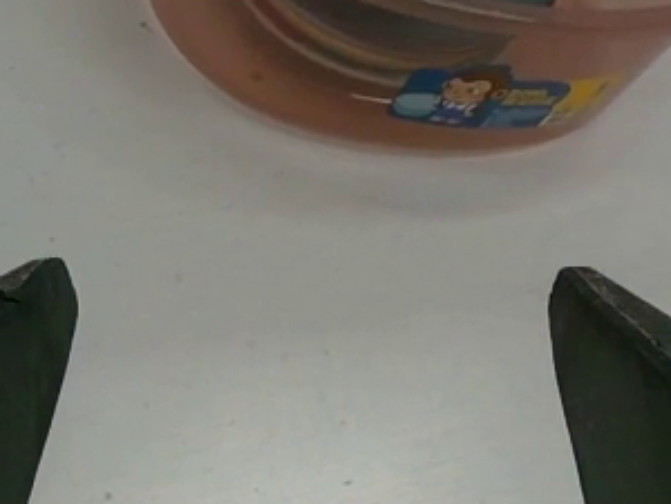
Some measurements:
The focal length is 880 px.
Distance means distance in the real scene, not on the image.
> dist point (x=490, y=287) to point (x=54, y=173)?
26.0 centimeters.
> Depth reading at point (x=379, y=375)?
47.9 centimeters.
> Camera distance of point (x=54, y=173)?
48.7 centimeters.
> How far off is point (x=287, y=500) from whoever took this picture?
43.5 centimeters.
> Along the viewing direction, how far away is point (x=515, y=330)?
51.5 centimeters.
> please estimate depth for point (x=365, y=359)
48.2 centimeters.
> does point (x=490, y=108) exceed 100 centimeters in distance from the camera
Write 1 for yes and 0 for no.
0
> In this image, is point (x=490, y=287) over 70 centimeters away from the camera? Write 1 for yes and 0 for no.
0
